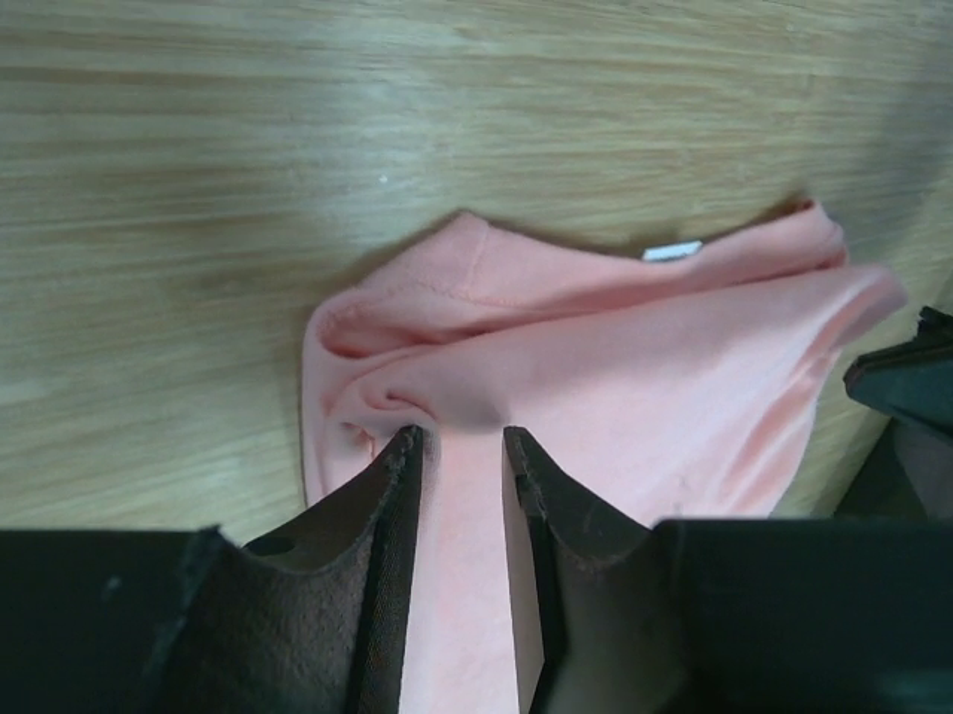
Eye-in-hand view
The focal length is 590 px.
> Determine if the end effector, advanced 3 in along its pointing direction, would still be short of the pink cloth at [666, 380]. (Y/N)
N
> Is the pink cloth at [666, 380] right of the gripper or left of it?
Looks like right.
